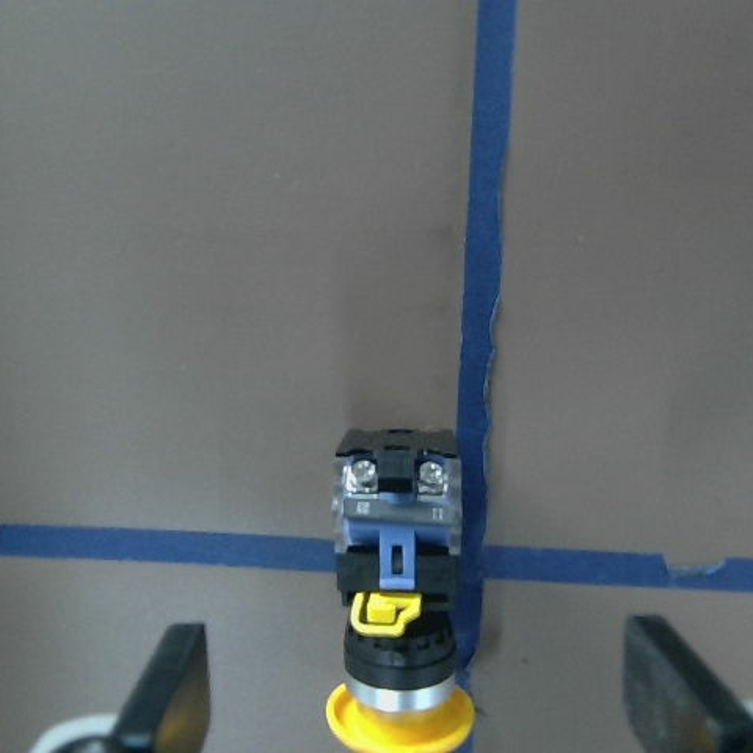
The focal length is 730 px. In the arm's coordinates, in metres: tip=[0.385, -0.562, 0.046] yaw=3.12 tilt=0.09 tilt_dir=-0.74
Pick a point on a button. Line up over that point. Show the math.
Button: pixel (396, 603)
Where the gripper would land: (412, 624)
Offset right in the image ≈ -0.004 m
Offset up in the image ≈ 0.005 m
Image right, in the arm's axes = (cos(yaw), sin(yaw)) = (cos(3.12), sin(3.12)) = (-1.000, 0.022)
Image up, in the arm's axes = (-sin(yaw), cos(yaw)) = (-0.022, -1.000)
Move = offset right × image right + offset up × image up = -0.004 × (-1.000, 0.022) + 0.005 × (-0.022, -1.000) = (0.004, -0.005) m
Goal = tip + move = (0.385, -0.562) + (0.004, -0.005) = (0.389, -0.567) m
Distance to move = √(0.004² + (-0.005)²) = 0.006 m
Lined up already (within 0.02 m)? 0.006 < 0.02, so yes
